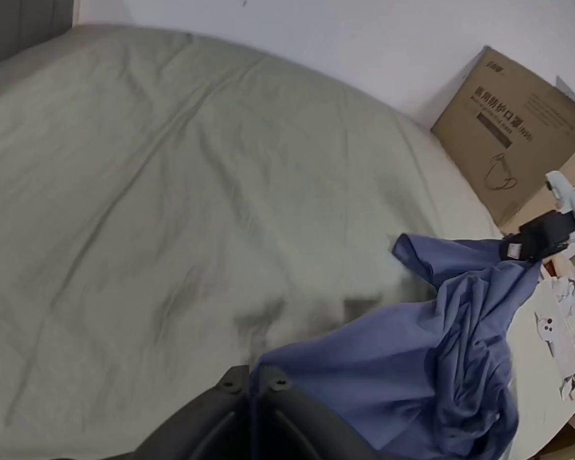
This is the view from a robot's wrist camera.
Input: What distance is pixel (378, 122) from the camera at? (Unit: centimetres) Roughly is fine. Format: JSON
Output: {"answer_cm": 76}
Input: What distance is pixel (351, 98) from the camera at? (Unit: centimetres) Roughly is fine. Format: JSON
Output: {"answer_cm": 83}
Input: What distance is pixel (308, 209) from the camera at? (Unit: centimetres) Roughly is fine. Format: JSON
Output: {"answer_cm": 34}
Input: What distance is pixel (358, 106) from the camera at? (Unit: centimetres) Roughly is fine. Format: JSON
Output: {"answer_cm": 79}
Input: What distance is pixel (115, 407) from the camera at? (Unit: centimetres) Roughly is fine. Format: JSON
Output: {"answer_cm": 13}
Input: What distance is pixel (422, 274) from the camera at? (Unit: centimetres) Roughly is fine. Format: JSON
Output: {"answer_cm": 35}
